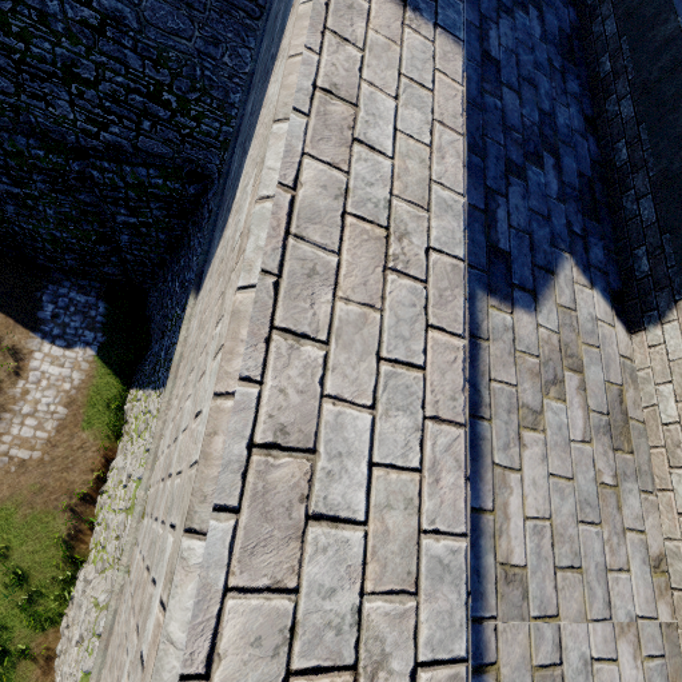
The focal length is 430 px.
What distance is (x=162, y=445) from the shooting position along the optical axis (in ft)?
10.3

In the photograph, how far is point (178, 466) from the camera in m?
1.75

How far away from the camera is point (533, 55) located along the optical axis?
5.19 metres

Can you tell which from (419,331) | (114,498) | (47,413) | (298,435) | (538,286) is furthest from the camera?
(47,413)

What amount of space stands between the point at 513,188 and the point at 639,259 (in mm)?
1601

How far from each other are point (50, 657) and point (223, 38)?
655 inches

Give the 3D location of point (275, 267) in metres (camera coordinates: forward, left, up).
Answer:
(1.49, 0.22, 0.25)

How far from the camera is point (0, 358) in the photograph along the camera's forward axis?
14.1 meters

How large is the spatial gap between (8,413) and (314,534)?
1633cm

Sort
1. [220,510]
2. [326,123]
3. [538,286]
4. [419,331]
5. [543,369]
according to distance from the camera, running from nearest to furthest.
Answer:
[220,510] < [419,331] < [326,123] < [543,369] < [538,286]

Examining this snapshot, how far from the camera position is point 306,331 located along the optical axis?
146 centimetres

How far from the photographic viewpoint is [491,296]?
11.5 ft

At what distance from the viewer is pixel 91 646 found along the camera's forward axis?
9.55 m

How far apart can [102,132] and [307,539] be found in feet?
43.2

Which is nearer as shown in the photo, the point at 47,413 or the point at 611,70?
the point at 611,70

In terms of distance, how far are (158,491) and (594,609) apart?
3063mm

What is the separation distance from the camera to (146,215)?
13.2m

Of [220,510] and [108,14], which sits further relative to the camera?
[108,14]

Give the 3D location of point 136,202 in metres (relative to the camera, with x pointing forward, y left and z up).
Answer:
(12.76, 5.91, 4.01)

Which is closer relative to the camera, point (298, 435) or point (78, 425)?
point (298, 435)

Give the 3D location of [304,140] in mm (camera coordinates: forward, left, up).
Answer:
(1735, 140, 793)

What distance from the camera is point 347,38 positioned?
206 cm

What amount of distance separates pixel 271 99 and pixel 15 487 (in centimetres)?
1568
